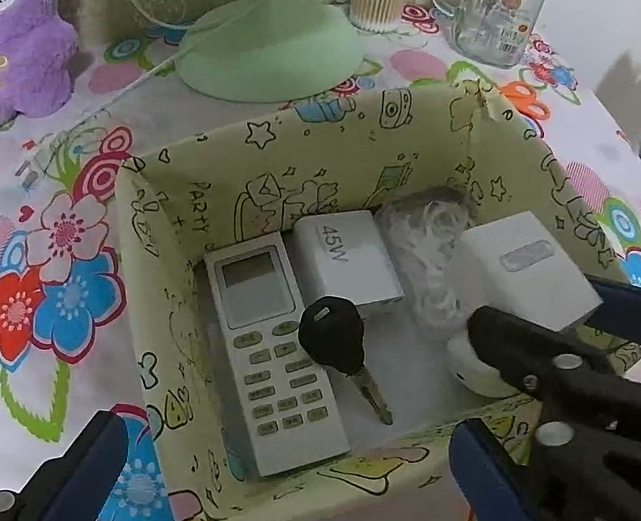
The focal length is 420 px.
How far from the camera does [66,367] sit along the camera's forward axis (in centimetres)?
21.0

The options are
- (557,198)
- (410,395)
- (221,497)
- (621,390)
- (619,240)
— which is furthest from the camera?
(619,240)

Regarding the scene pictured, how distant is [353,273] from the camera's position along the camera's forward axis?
0.693 feet

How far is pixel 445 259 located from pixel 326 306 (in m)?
0.084

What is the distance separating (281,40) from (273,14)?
26 millimetres

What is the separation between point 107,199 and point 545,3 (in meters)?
0.623

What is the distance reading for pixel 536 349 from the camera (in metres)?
0.103

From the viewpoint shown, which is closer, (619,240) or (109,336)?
(109,336)

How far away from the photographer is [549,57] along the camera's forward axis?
0.405m

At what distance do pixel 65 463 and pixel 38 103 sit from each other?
366mm

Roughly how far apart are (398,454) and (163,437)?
0.258 ft

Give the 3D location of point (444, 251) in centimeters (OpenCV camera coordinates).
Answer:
(7.1, -0.6, 23.0)

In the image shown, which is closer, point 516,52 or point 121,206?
point 121,206

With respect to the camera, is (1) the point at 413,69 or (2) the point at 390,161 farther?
(1) the point at 413,69

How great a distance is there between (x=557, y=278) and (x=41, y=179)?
35.0cm

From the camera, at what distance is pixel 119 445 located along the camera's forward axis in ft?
0.321

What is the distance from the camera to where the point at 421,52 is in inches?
14.66

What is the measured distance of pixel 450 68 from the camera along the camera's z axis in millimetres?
363

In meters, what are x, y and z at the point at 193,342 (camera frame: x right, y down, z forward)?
(-0.054, 0.035, 0.167)

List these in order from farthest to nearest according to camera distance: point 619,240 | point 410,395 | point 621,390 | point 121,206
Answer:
point 619,240
point 410,395
point 121,206
point 621,390

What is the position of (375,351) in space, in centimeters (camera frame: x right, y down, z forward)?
(3.0, 4.8, 21.7)

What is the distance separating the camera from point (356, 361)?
19.2cm

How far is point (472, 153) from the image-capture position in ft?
0.741
